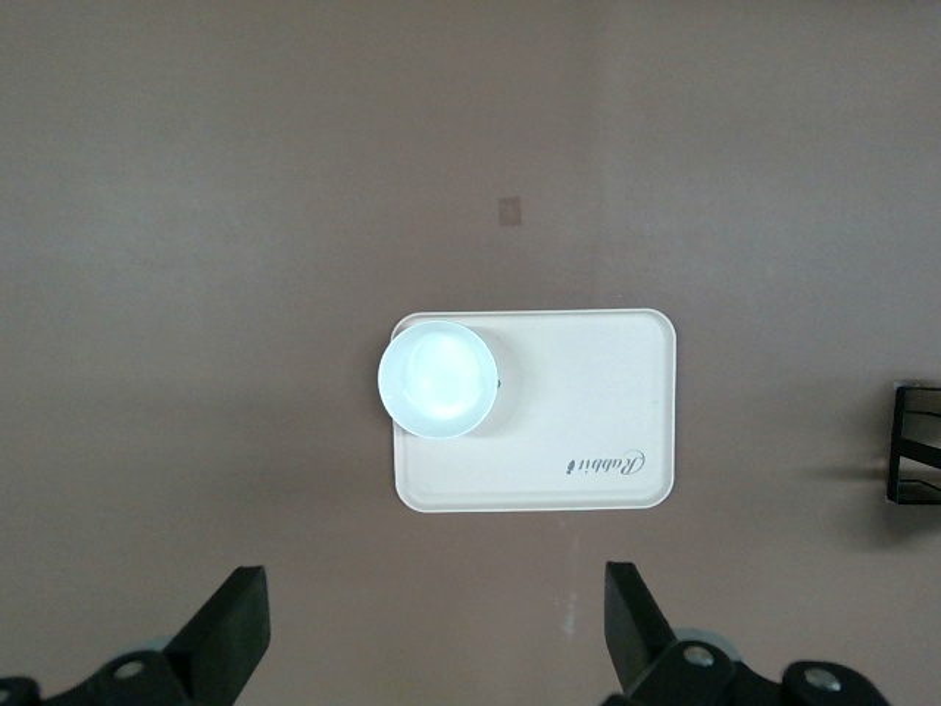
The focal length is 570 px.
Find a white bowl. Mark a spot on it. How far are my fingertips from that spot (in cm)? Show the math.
Where the fingertips would meet: at (439, 574), depth ~ 16.4 cm
White bowl: at (438, 381), depth ~ 60.1 cm
Ahead = object depth - fingertip depth = 60.1 - 16.4 = 43.7 cm
Right of the fingertips ~ -2.8 cm
Down from the fingertips ~ -3.9 cm
Straight-line distance = sqrt(ahead**2 + right**2 + down**2) = sqrt(43.7**2 + (-2.8)**2 + (-3.9)**2) = 44.0 cm
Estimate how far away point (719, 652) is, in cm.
10.4
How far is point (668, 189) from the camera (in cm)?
60.1
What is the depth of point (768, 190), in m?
0.60
